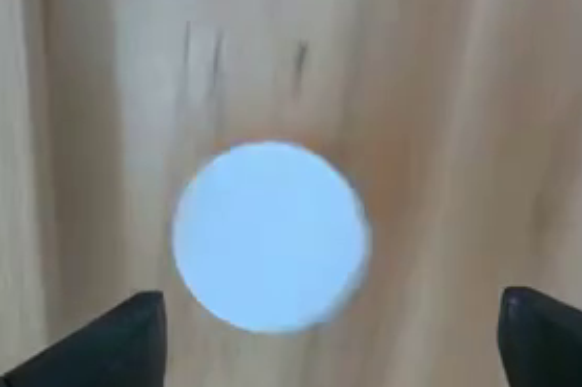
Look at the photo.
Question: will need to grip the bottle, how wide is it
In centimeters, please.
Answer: About 4.7 centimetres.

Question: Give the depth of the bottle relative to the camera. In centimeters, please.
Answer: That's 15.8 centimetres.

